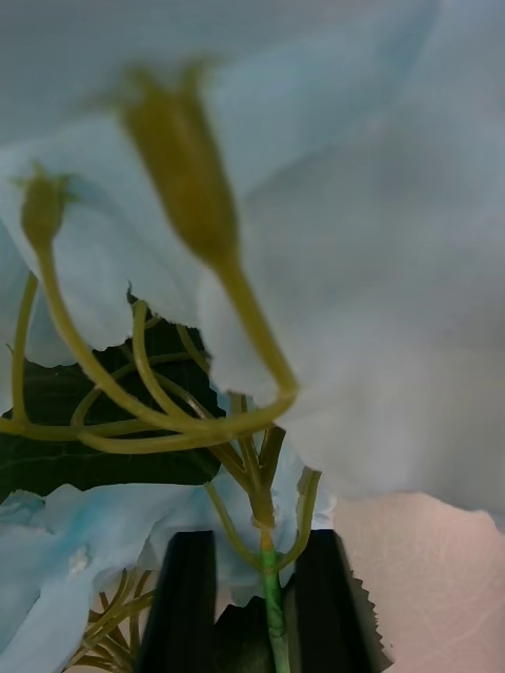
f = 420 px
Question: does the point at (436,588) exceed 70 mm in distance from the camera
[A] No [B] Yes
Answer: B

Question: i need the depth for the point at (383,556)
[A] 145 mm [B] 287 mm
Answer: A

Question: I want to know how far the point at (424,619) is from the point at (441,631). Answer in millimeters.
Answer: 7 mm

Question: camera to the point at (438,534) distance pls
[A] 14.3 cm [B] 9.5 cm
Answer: A

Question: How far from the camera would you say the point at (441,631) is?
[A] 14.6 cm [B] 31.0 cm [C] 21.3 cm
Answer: A

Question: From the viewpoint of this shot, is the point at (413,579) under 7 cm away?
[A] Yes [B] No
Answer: B

